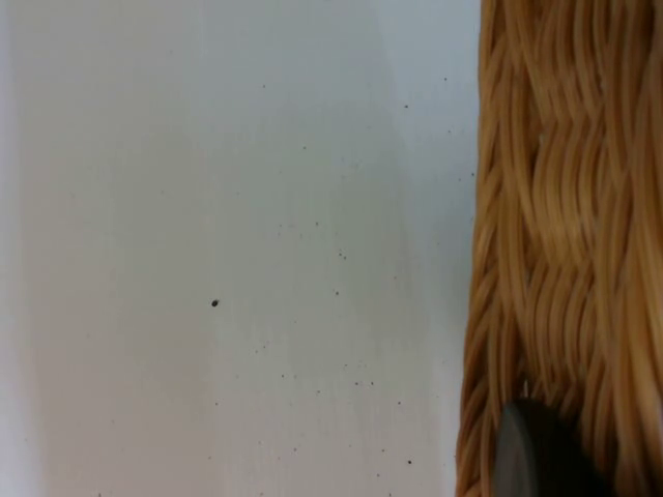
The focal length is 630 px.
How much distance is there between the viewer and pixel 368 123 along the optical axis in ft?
0.818

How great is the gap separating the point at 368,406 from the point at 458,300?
5.8 cm

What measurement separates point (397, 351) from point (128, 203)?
0.116 meters

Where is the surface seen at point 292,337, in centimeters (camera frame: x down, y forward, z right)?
(2.8, 23.4, -1.6)

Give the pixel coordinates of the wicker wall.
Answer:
(559,206)

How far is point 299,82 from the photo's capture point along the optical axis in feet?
0.783

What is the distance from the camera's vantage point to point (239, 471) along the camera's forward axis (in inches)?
8.86

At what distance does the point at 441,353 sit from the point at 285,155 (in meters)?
0.102

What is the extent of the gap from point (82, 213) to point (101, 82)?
0.143 ft

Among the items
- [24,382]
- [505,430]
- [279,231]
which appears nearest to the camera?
[505,430]

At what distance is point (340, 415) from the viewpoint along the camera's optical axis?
0.241m

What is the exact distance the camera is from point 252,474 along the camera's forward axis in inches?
8.93

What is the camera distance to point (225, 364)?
224 mm

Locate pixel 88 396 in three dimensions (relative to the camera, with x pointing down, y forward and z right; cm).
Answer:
(4.4, 20.5, -7.9)

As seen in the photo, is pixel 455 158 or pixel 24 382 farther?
pixel 455 158

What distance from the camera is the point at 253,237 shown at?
0.229 metres

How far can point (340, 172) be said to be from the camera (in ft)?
0.800

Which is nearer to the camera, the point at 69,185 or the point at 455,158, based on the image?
the point at 69,185
